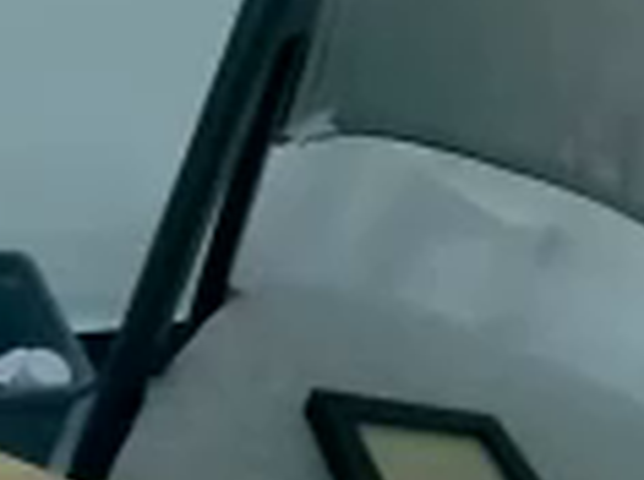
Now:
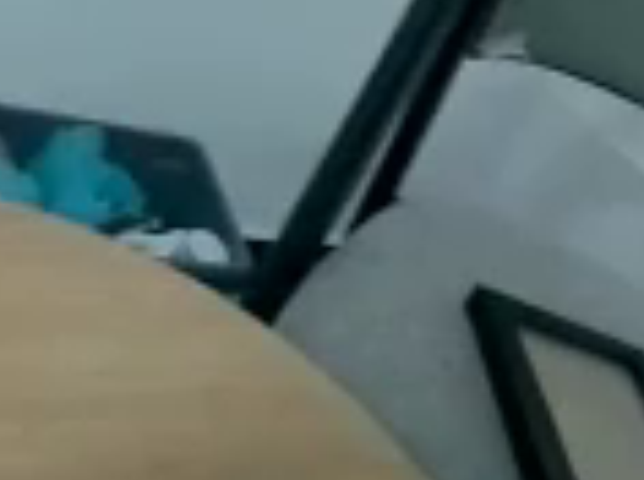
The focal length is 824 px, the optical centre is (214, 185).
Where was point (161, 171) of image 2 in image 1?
out of view
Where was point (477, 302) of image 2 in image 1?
[315, 407]
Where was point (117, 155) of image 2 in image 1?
out of view
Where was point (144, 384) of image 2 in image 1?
out of view
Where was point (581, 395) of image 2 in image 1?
out of view
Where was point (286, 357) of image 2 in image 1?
out of view
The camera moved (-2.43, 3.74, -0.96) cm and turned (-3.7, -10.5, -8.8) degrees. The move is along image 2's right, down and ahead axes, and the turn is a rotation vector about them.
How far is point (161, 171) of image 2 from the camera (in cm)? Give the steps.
Match in image 1: out of view, so can't triangulate
Depth by eye ≈ 72.8 cm
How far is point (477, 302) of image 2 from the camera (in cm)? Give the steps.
Match in image 1: (315, 407)
Lens distortion: too large to triangulate
Depth by eye ≈ 39.2 cm
